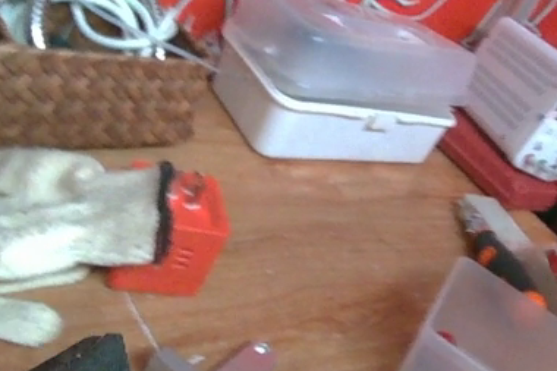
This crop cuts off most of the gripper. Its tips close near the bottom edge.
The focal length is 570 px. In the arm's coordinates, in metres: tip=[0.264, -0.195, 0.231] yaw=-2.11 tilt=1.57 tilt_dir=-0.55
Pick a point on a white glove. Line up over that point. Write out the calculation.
White glove: at (37, 214)
Where the gripper would land: below the picture
Error right in the picture ≈ -0.124 m
Error up in the picture ≈ 0.205 m
Picture right, in the arm's axes = (cos(yaw), sin(yaw)) = (cos(-2.11), sin(-2.11)) = (-0.513, -0.858)
Picture up, in the arm's axes = (-sin(yaw), cos(yaw)) = (0.858, -0.513)
Move = error right × picture right + error up × picture up = -0.124 × (-0.513, -0.858) + 0.205 × (0.858, -0.513) = (0.240, 0.001) m
Goal = tip + move = (0.264, -0.195) + (0.240, 0.001) = (0.504, -0.194) m
Length of the move = √(0.240² + 0.001²) = 0.240 m
Lined up already (within 0.02 m)? 0.240 ≥ 0.02, so no
